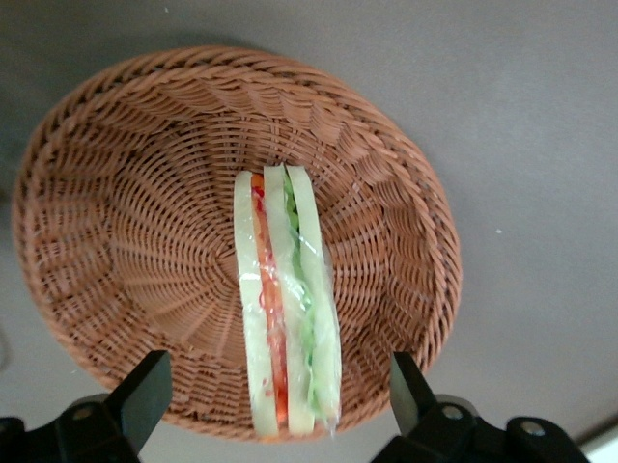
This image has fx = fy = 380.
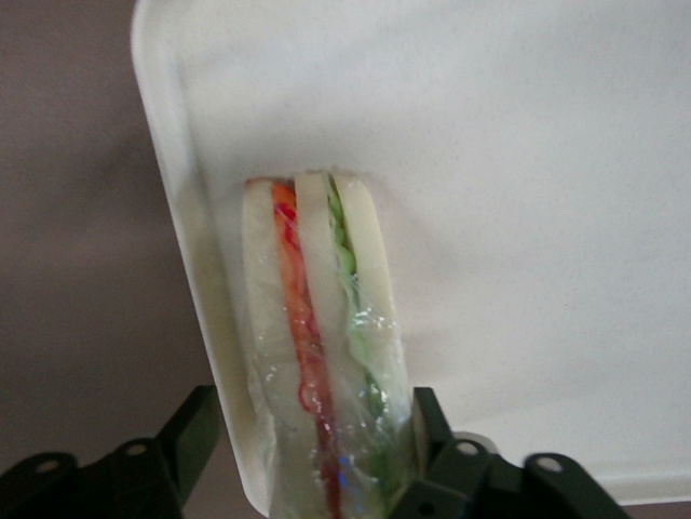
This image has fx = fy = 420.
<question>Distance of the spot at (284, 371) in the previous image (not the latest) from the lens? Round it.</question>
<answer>19 cm</answer>
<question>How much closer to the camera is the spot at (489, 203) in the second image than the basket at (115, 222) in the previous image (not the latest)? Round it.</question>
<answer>11 cm</answer>
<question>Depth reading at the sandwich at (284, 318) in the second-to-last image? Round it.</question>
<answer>20 cm</answer>
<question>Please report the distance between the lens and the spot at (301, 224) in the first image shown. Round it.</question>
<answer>22 cm</answer>
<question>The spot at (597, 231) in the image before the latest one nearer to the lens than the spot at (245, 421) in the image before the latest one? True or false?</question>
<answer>true</answer>
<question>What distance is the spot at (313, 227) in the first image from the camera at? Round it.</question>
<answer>22 cm</answer>
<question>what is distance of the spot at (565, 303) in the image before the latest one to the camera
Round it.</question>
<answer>29 cm</answer>
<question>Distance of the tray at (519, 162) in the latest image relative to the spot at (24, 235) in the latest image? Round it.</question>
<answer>21 cm</answer>
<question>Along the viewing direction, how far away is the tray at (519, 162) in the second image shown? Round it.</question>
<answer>17 cm</answer>
